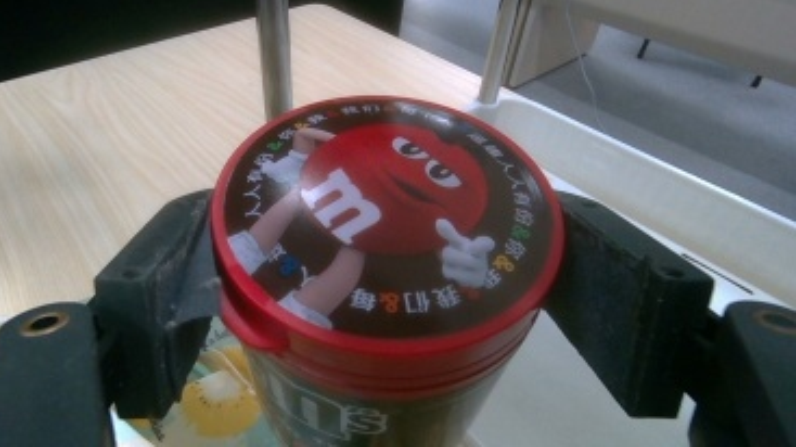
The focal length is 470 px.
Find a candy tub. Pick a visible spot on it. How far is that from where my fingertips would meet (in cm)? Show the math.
Where the fingertips would meet: pixel (372, 214), depth ≈ 11.2 cm
Candy tub: pixel (387, 252), depth ≈ 7.5 cm
Forward = object depth − fingertip depth = 7.5 − 11.2 = -3.7 cm
Right of the fingertips ≈ -0.1 cm
Down from the fingertips ≈ 0.4 cm
Total distance = √(forward² + right² + down²) = √((-3.7)² + (-0.1)² + 0.4²) = 3.7 cm
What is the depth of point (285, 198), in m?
0.083
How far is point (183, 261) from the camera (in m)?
0.074
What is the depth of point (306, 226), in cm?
7.8
